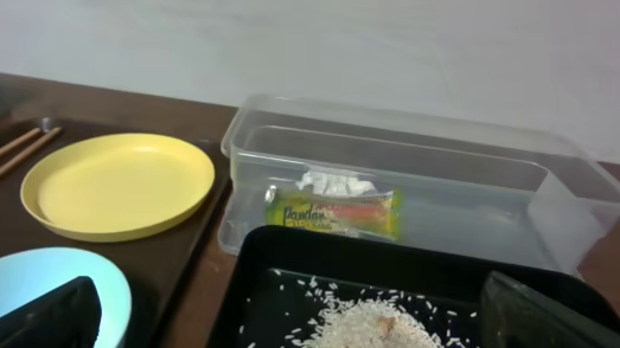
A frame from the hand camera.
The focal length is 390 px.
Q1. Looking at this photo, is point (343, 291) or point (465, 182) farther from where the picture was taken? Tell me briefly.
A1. Measured from the camera, the farther of point (343, 291) and point (465, 182) is point (465, 182).

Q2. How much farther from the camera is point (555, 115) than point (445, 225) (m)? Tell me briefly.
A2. Point (555, 115) sits deeper in the scene than point (445, 225), by 0.181 m.

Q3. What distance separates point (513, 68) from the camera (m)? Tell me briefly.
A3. The range from the camera to point (513, 68) is 0.541 m.

